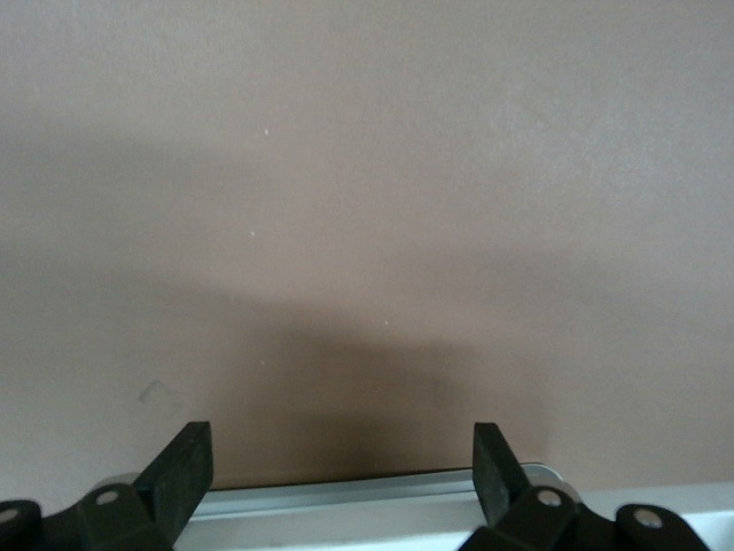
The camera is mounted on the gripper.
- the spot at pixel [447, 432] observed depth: 30 centimeters
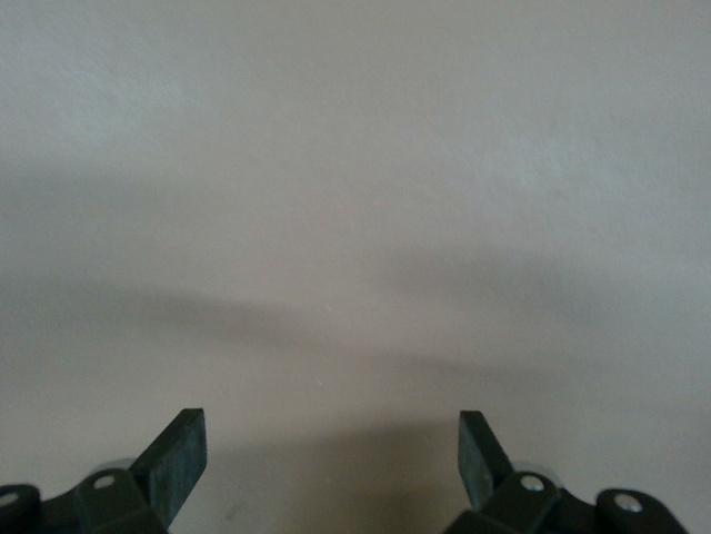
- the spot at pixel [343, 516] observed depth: 34 centimeters
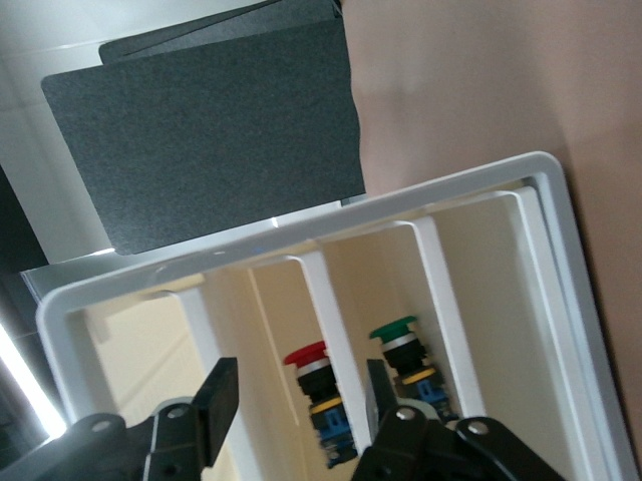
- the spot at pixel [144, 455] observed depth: 10 centimeters
